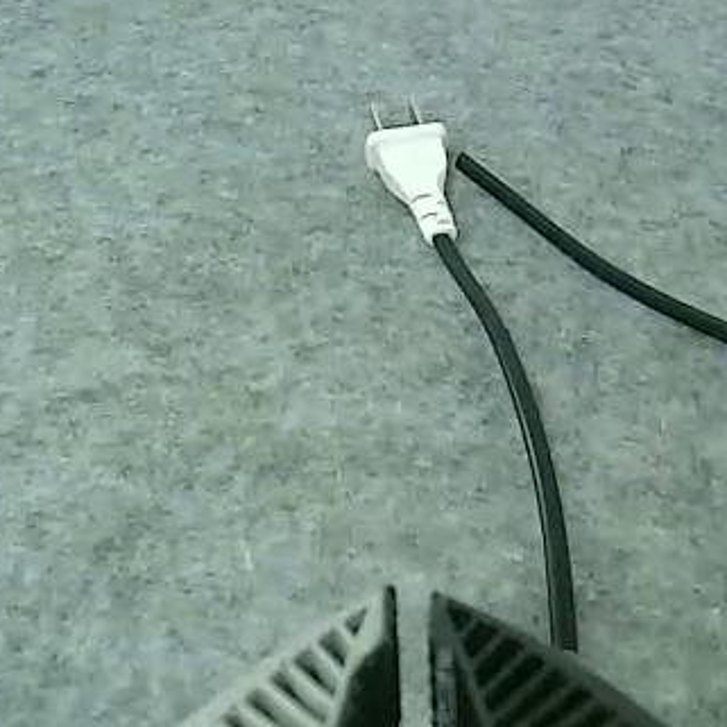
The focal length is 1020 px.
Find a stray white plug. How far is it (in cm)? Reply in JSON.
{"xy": [406, 155], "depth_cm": 30.2}
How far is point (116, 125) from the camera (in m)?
0.315
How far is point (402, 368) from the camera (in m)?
0.264
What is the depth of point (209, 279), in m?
0.277
